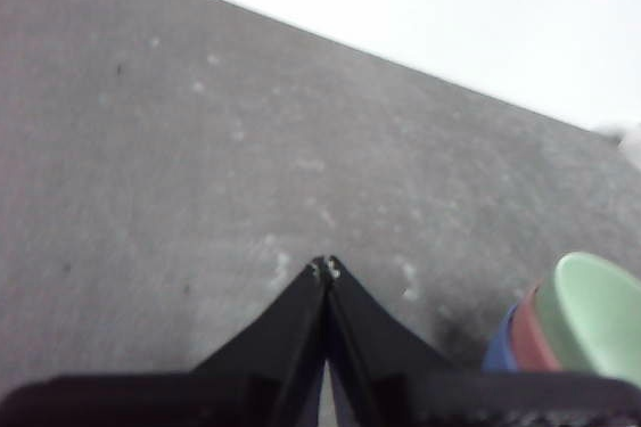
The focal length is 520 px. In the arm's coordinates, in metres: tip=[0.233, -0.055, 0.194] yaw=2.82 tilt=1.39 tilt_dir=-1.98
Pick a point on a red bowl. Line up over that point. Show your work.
Red bowl: at (533, 351)
Spot straight below the gripper: below the image
Error right in the image ≈ 0.180 m
Error up in the image ≈ 0.106 m
Image right, in the arm's axes = (cos(yaw), sin(yaw)) = (cos(2.82), sin(2.82)) = (-0.949, 0.316)
Image up, in the arm's axes = (-sin(yaw), cos(yaw)) = (-0.316, -0.949)
Move = error right * image right + error up * image up = 0.180 * (-0.949, 0.316) + 0.106 * (-0.316, -0.949) = (-0.204, -0.044) m
New position = tip + move = (0.233, -0.055) + (-0.204, -0.044) = (0.029, -0.099) m
Distance to move = sqrt((-0.204)^2 + (-0.044)^2) = 0.209 m
Lined up to begin with (within 0.02 m)? 0.209 >= 0.02, so no
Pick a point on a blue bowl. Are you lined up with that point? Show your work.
Blue bowl: at (500, 359)
Spot straight below the gripper: below the image
Error right in the image ≈ 0.180 m
Error up in the image ≈ 0.120 m
Image right, in the arm's axes = (cos(yaw), sin(yaw)) = (cos(2.82), sin(2.82)) = (-0.949, 0.316)
Image up, in the arm's axes = (-sin(yaw), cos(yaw)) = (-0.316, -0.949)
Move = error right * image right + error up * image up = 0.180 * (-0.949, 0.316) + 0.120 * (-0.316, -0.949) = (-0.209, -0.057) m
New position = tip + move = (0.233, -0.055) + (-0.209, -0.057) = (0.024, -0.112) m
Distance to move = sqrt((-0.209)^2 + (-0.057)^2) = 0.217 m
Lined up (within 0.02 m)? 0.217 >= 0.02, so no
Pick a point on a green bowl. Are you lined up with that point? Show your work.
Green bowl: at (608, 327)
Spot straight below the gripper: below the image
Error right in the image ≈ 0.276 m
Error up in the image ≈ 0.165 m
Image right, in the arm's axes = (cos(yaw), sin(yaw)) = (cos(2.82), sin(2.82)) = (-0.949, 0.316)
Image up, in the arm's axes = (-sin(yaw), cos(yaw)) = (-0.316, -0.949)
Move = error right * image right + error up * image up = 0.276 * (-0.949, 0.316) + 0.165 * (-0.316, -0.949) = (-0.314, -0.069) m
New position = tip + move = (0.233, -0.055) + (-0.314, -0.069) = (-0.081, -0.124) m
Distance to move = sqrt((-0.314)^2 + (-0.069)^2) = 0.321 m
Lined up (within 0.02 m)? 0.321 >= 0.02, so no
